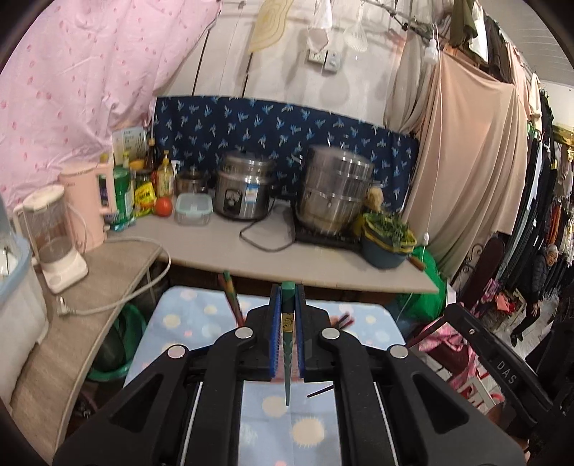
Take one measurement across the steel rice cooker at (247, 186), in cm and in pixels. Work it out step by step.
Physical size ≈ 21.8 cm
Edge pixels: (216, 184), (269, 189)
Size in the image = √((269 − 216)² + (189 − 184)²) = 53 px
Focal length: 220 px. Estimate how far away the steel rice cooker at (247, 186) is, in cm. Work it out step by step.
Depth = focal length × physical size ÷ size in the image = 220 × 21.8 ÷ 53 = 90.5 cm
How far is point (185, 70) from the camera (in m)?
0.88
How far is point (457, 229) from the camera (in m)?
1.06
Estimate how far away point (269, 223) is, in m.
0.95
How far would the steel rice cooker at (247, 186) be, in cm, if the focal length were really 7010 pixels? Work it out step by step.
Depth = focal length × physical size ÷ size in the image = 7010 × 21.8 ÷ 53 = 2883.4 cm
